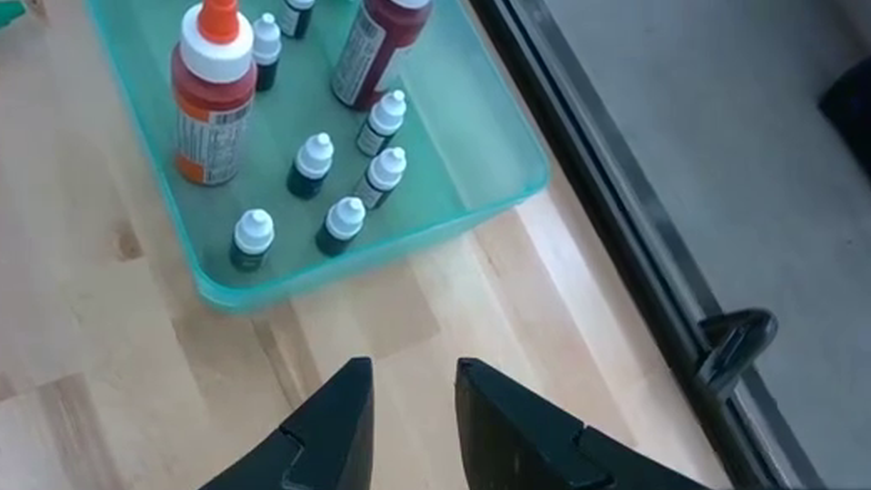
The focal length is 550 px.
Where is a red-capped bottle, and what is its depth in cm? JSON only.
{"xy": [378, 20], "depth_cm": 26.9}
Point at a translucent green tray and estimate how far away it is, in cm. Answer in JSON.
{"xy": [467, 137], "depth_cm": 32.7}
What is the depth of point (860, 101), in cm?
195.9
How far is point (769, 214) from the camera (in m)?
1.79
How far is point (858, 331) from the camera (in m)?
1.75
